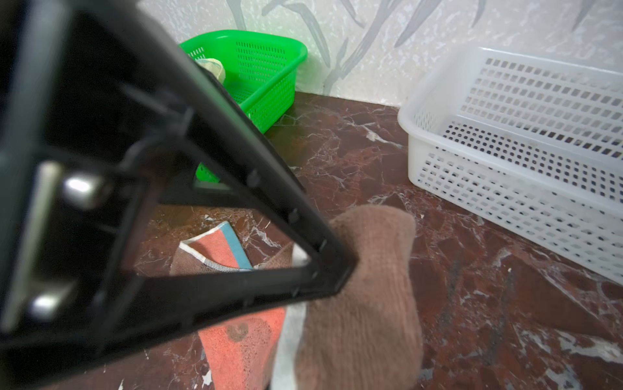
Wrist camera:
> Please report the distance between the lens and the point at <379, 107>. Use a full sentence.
The distance between the lens and the point at <379, 107> is 44.9 cm.
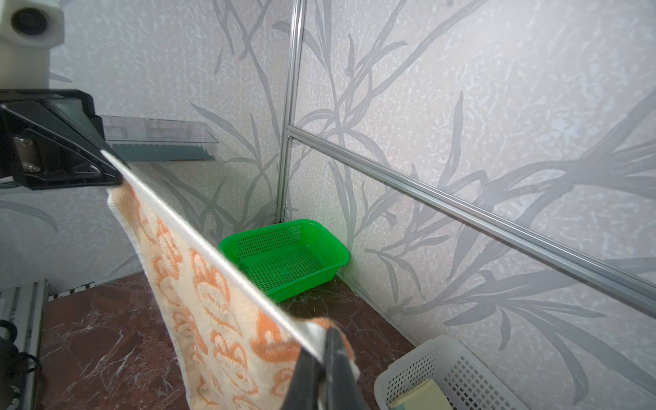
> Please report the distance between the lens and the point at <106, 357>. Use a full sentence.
The distance between the lens and the point at <106, 357> is 49.4 cm.
